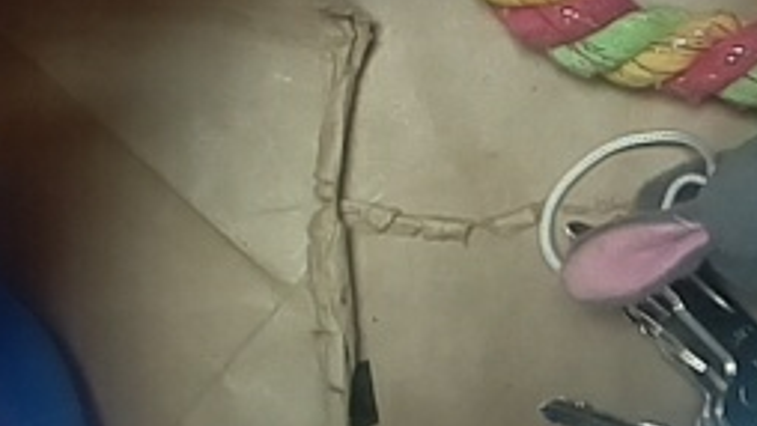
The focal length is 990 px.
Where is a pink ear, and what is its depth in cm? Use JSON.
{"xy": [624, 260], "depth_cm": 16.5}
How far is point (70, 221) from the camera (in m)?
0.215
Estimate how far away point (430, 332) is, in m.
0.205
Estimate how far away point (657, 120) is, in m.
0.200
